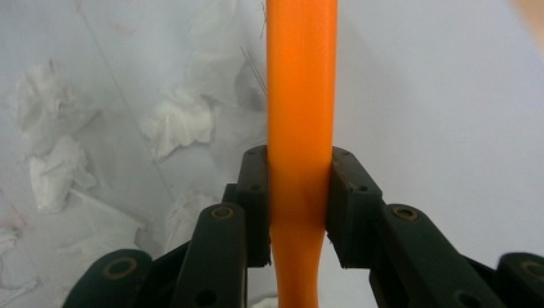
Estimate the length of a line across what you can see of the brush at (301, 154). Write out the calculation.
Physical span ≈ 2.1 cm
Endpoints: (267, 154), (331, 154)
Span in pixels = 331 - 267 = 64 px
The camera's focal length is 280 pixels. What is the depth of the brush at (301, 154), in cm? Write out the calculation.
Distance from the camera = focal length * physical span / span in pixels = 280 * 2.1 / 64 = 9.2 cm
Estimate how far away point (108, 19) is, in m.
0.193
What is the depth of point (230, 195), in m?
0.087
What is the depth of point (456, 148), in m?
0.206
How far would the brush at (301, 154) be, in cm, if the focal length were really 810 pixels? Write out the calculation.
Distance from the camera = focal length * physical span / span in pixels = 810 * 2.1 / 64 = 26.6 cm
